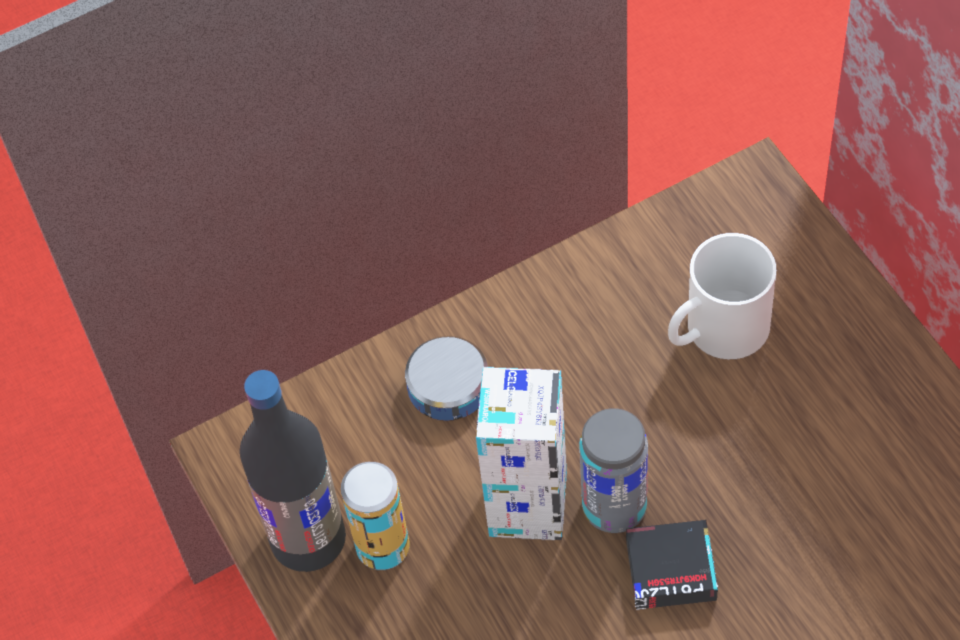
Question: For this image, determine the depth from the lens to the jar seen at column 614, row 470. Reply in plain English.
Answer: It's roughly 6.3 feet from the lens.

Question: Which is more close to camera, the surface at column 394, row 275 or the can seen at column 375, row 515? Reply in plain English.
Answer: the can seen at column 375, row 515

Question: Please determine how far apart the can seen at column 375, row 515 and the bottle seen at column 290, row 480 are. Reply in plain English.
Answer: Somewhere around 0.3 feet.

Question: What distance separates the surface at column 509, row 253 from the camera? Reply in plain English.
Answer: I'd estimate 9.2 feet.

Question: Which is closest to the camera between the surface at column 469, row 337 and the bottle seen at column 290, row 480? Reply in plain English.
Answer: It looks like the bottle seen at column 290, row 480 is nearer.

